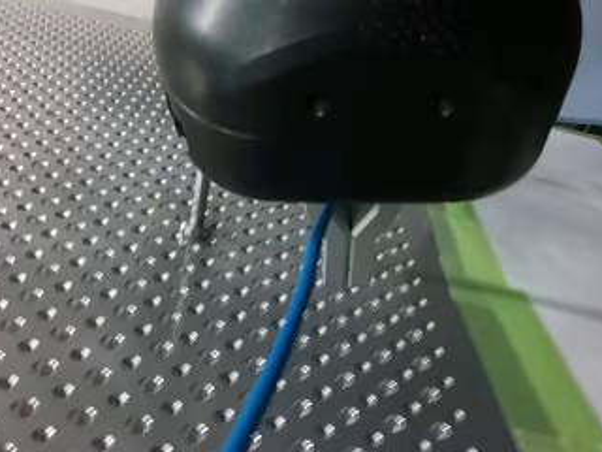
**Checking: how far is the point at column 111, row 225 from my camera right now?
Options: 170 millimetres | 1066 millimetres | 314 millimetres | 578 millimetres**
314 millimetres

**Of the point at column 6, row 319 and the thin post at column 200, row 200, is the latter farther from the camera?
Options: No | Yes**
Yes

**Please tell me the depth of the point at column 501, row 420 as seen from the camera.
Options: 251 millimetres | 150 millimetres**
251 millimetres

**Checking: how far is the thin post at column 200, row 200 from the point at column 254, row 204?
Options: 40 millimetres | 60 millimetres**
60 millimetres

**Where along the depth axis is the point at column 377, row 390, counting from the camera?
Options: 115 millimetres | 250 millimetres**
250 millimetres

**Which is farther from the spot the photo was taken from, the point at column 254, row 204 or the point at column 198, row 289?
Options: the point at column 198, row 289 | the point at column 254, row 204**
the point at column 254, row 204

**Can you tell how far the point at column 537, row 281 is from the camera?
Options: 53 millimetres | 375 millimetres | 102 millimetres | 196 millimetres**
375 millimetres

